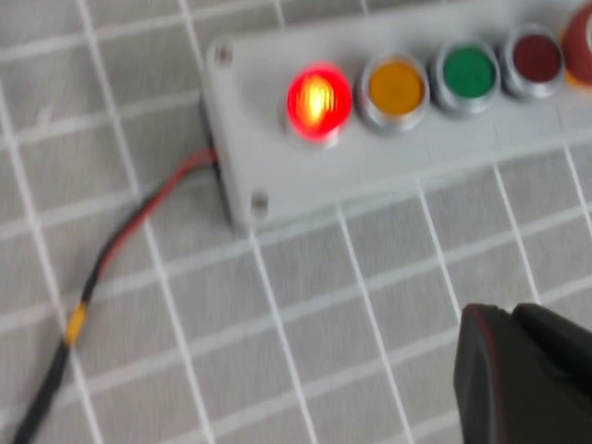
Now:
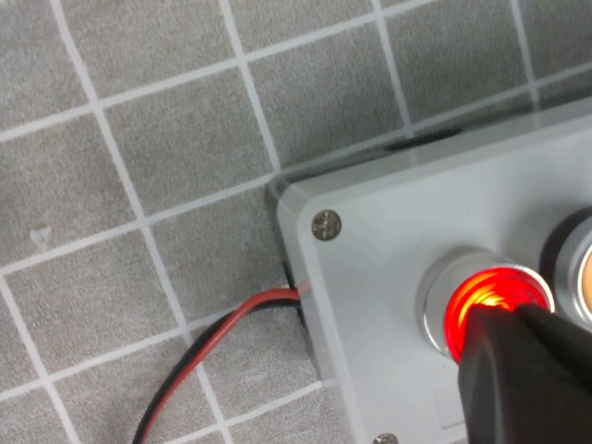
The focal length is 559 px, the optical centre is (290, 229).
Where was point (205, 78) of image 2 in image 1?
[163, 26]
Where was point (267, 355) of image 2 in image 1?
[198, 221]
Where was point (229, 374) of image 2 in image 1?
[169, 232]
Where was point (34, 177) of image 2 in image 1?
[44, 80]
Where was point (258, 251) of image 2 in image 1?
[194, 143]
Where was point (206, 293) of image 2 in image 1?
[155, 170]
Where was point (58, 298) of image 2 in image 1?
[50, 164]
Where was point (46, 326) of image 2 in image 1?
[39, 183]
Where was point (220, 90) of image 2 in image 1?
[173, 34]
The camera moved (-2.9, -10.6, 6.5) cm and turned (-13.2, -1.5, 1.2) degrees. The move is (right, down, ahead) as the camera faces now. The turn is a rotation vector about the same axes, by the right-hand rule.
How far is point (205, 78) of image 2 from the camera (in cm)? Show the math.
In image 1: (163, 26)
Lens distortion: small
Without the rotation = (163, 26) rotated by (13.2, 1.5, -1.2) degrees = (158, -131)
Disparity in y = -131 − 78 = -209 px
Pixels from centre = -131 − 229 = -360 px
Depth = (focal length × move down − pixels from centre × move ahead) / disparity = (559 × (-10.6) − (-360) × 6.5) / (-209) = (-5925.4 − (-2340)) / (-209) = -3585.4 / (-209) = 17.2 cm
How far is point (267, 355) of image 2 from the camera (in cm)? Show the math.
In image 1: (198, 221)
Lens distortion: small
Without the rotation = (198, 221) rotated by (13.2, 1.5, -1.2) degrees = (209, 92)
Disparity in y = 92 − 355 = -263 px
Pixels from centre = 92 − 229 = -137 px
Depth = (focal length × move down − pixels from centre × move ahead) / disparity = (559 × (-10.6) − (-137) × 6.5) / (-263) = (-5925.4 − (-890.5)) / (-263) = -5034.9 / (-263) = 19.1 cm
